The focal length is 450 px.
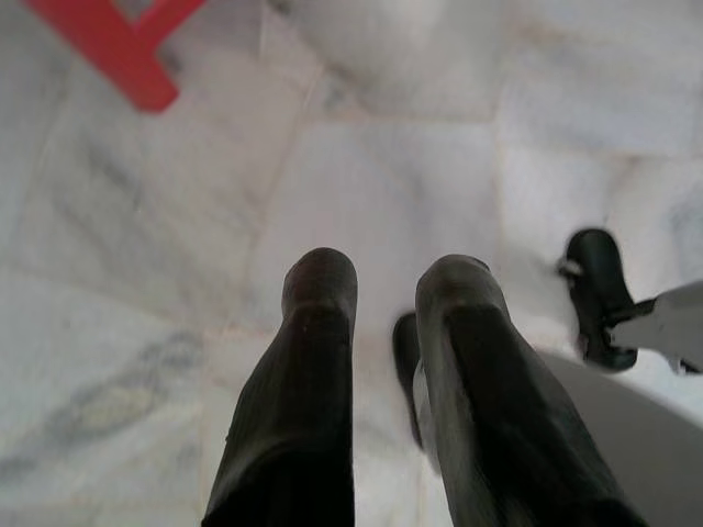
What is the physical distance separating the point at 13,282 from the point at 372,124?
1.789ft

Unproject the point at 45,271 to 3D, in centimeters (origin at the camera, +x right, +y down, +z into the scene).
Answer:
(-43.0, 1.8, 61.8)

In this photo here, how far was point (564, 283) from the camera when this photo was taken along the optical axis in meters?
0.617

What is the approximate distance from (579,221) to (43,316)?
0.757m

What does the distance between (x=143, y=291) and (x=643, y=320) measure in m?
0.632

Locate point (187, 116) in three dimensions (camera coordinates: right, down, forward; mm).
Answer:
(-229, -195, 610)

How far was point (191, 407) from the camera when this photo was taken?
2.051 ft

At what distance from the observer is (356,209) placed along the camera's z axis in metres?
0.614

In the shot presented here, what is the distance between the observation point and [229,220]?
2.015ft

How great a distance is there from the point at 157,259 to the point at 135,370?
16.0 cm

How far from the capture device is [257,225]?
24.18 inches

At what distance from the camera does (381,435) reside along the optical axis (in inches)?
24.43

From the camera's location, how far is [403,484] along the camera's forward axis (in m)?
0.621

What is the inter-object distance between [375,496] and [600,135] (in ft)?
1.942

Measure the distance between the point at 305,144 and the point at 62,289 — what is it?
39.5 cm

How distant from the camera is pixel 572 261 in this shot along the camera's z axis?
602 millimetres

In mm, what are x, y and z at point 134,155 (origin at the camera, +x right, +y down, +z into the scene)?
(-303, -143, 612)

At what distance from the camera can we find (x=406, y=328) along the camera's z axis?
0.594 metres
